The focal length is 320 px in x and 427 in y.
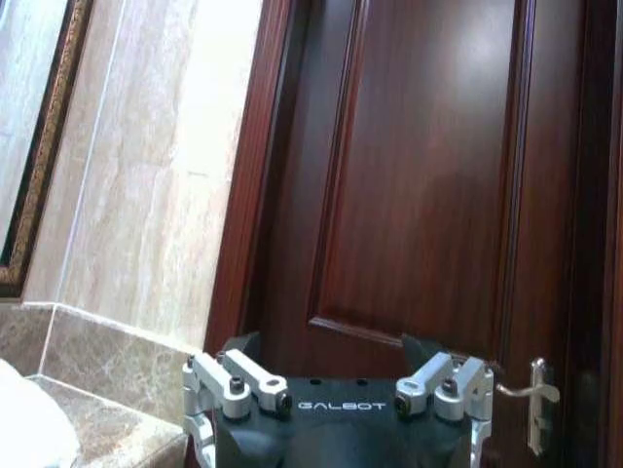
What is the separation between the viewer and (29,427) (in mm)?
405

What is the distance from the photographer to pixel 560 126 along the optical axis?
740mm

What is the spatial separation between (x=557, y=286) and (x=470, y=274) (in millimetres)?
178

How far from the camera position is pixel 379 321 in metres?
0.738

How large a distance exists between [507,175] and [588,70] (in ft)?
0.806

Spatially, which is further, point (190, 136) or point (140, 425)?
point (190, 136)

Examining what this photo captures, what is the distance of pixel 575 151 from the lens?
0.718m

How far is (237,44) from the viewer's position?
777 millimetres

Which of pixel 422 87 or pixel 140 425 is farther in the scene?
pixel 422 87

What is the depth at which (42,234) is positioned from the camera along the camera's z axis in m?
0.695

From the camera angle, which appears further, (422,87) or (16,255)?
(422,87)

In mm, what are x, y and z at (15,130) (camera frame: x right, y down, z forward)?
(-756, -196, 778)

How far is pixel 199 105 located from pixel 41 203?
375mm

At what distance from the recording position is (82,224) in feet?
2.436

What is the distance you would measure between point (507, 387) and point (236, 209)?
66.2cm

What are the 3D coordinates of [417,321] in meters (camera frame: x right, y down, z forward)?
(0.226, 0.147, 0.726)

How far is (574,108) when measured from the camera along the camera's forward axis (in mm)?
735

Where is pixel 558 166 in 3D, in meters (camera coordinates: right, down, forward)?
(0.552, -0.120, 0.728)

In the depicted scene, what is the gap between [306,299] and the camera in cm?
76.8

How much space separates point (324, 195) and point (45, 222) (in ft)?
2.098

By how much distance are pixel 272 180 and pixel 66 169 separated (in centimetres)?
48.1
